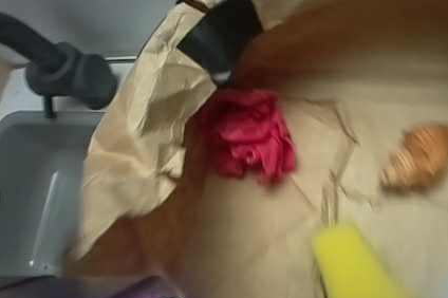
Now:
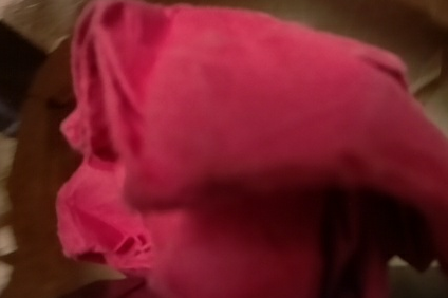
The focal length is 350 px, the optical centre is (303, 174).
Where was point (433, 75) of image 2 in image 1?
out of view
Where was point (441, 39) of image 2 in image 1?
out of view
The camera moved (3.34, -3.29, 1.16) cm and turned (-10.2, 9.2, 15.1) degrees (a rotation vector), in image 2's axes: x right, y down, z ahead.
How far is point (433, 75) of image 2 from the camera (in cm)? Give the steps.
In image 1: out of view, so can't triangulate
Estimated depth ≈ 18.7 cm
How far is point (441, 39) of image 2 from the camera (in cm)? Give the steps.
In image 1: out of view, so can't triangulate
Estimated depth ≈ 18.4 cm
